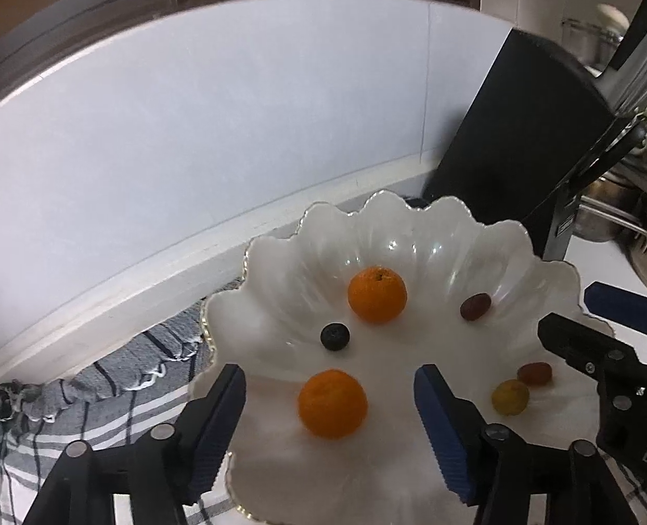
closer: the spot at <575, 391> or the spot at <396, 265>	spot at <575, 391>
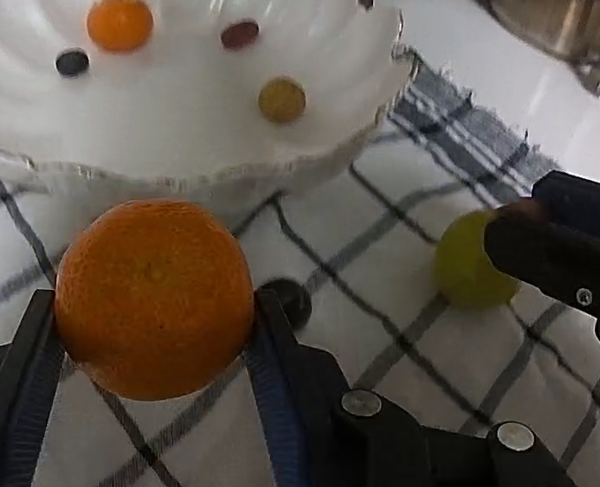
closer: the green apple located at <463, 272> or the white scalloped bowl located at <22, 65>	green apple
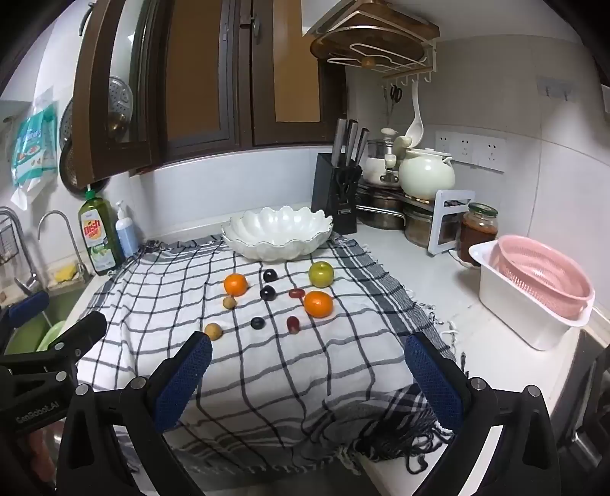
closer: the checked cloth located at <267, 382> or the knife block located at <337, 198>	checked cloth
